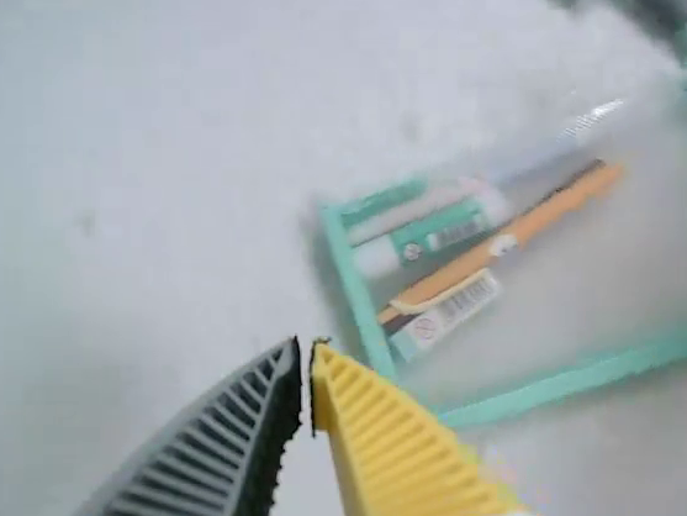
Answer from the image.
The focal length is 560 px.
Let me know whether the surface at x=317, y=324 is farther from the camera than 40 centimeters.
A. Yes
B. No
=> B
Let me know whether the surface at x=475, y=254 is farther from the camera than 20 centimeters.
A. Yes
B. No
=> A
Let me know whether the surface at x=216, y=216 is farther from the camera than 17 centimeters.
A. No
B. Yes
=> B
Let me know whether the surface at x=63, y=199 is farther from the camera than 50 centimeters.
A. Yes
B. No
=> B
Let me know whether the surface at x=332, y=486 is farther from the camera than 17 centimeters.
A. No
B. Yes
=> B
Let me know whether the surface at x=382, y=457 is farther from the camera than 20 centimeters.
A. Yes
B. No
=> B
